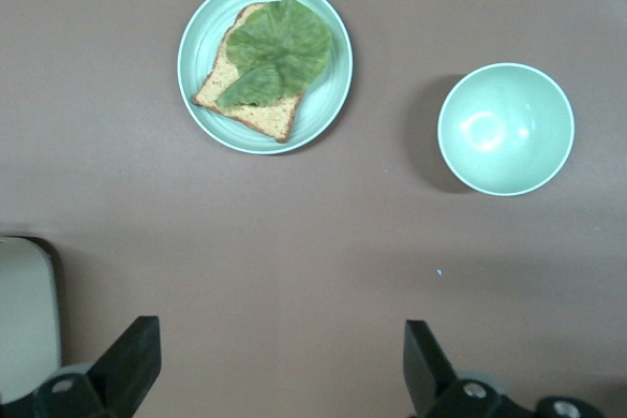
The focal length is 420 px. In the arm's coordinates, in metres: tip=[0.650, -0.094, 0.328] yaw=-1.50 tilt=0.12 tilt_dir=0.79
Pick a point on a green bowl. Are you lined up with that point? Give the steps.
Green bowl: at (507, 127)
Where the gripper would land: (322, 237)
Offset right in the image ≈ 0.208 m
Offset up in the image ≈ 0.125 m
Image right, in the arm's axes = (cos(yaw), sin(yaw)) = (cos(-1.50), sin(-1.50)) = (0.071, -0.997)
Image up, in the arm's axes = (-sin(yaw), cos(yaw)) = (0.997, 0.071)
Move = offset right × image right + offset up × image up = 0.208 × (0.071, -0.997) + 0.125 × (0.997, 0.071) = (0.139, -0.199) m
Goal = tip + move = (0.650, -0.094) + (0.139, -0.199) = (0.789, -0.293) m
Distance to move = √(0.139² + (-0.199)²) = 0.243 m
Lined up (within 0.02 m)? 0.243 ≥ 0.02, so no
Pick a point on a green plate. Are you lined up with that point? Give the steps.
Green plate: at (204, 46)
Where the gripper would land: (322, 237)
Offset right in the image ≈ -0.133 m
Offset up in the image ≈ 0.226 m
Image right, in the arm's axes = (cos(yaw), sin(yaw)) = (cos(-1.50), sin(-1.50)) = (0.071, -0.997)
Image up, in the arm's axes = (-sin(yaw), cos(yaw)) = (0.997, 0.071)
Move = offset right × image right + offset up × image up = -0.133 × (0.071, -0.997) + 0.226 × (0.997, 0.071) = (0.216, 0.149) m
Goal = tip + move = (0.650, -0.094) + (0.216, 0.149) = (0.866, 0.055) m
Distance to move = √(0.216² + 0.149²) = 0.262 m
Lined up (within 0.02 m)? 0.262 ≥ 0.02, so no
